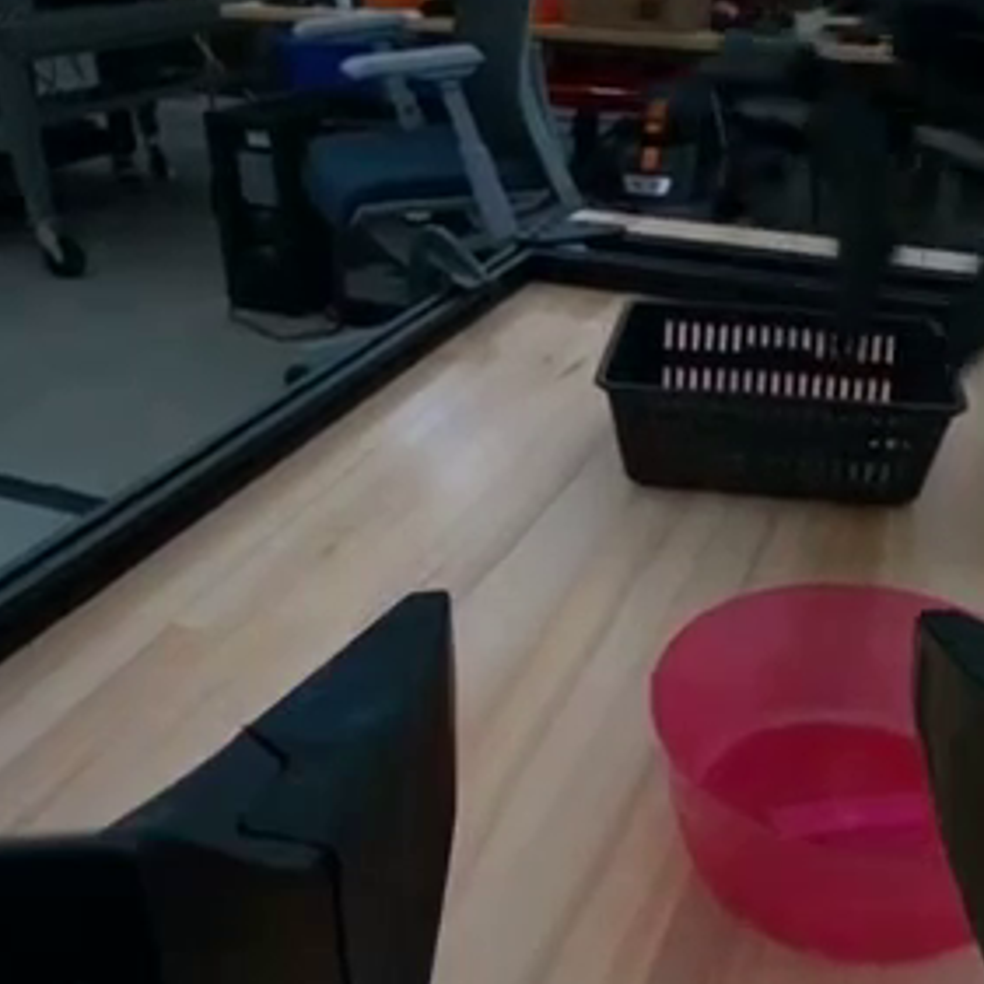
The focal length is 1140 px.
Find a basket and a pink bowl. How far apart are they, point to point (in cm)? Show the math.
Basket: at (775, 404), depth ≈ 47.6 cm
Pink bowl: at (786, 670), depth ≈ 36.2 cm
Offset in the image plane ≈ 9.2 cm
Depth offset = 47.6 - 36.2 = 11.4 cm
Distance = √(offset in the image plane² + depth offset²) = √(9.2² + 11.4²) = 14.6 cm
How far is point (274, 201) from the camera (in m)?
2.844
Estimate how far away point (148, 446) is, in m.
2.249
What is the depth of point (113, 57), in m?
3.547
